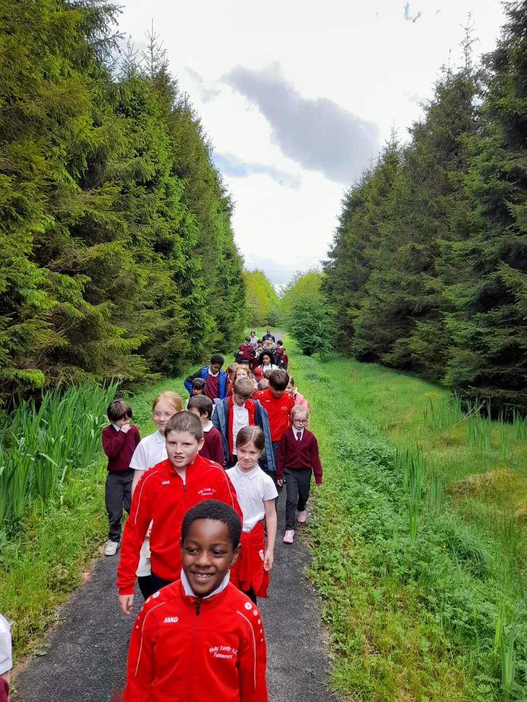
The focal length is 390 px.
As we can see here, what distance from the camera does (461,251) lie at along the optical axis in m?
9.84

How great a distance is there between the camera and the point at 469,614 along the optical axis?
3334 mm

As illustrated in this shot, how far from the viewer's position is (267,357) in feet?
33.0

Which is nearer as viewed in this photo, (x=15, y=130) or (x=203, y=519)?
(x=203, y=519)

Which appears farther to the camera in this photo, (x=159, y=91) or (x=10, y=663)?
(x=159, y=91)

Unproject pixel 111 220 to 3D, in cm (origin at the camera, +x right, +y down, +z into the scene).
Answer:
(-357, -307, 907)

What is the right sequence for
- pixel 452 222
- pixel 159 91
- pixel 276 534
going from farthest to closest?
pixel 159 91 > pixel 452 222 > pixel 276 534

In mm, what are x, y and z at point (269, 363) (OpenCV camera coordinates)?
(166, 340, 10445)

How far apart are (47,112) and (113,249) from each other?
9.48ft

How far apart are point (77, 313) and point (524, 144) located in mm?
10681

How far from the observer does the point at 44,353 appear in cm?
783

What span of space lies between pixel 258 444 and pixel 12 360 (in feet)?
15.2

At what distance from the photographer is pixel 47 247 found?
7.96 metres

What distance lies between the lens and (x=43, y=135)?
6746 mm

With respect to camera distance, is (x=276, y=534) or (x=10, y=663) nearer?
(x=10, y=663)

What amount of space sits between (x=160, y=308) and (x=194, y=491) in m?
13.0

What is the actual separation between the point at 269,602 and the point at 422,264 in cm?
1589

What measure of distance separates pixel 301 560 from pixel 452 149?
59.2 ft

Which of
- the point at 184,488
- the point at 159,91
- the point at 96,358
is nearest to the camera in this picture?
the point at 184,488

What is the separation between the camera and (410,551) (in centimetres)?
428

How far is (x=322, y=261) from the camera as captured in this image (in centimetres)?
3412

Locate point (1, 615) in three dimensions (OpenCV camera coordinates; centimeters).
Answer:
(-100, 101, 147)

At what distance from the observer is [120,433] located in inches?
171
